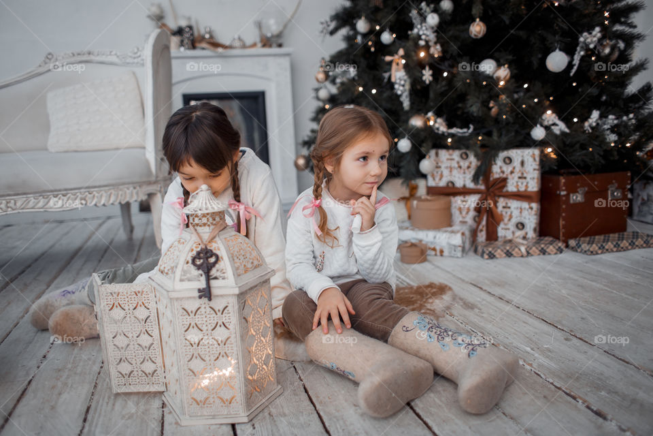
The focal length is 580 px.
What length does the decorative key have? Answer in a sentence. The overall length of the decorative key works out to 0.1 m.
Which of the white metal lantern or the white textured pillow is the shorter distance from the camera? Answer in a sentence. Of the white metal lantern and the white textured pillow, the camera is closer to the white metal lantern.
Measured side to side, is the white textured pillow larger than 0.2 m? Yes
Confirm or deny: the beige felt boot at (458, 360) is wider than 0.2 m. No
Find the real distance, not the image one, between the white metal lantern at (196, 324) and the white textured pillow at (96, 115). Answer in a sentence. Taking depth into account, the white metal lantern at (196, 324) and the white textured pillow at (96, 115) are 1.9 m apart.
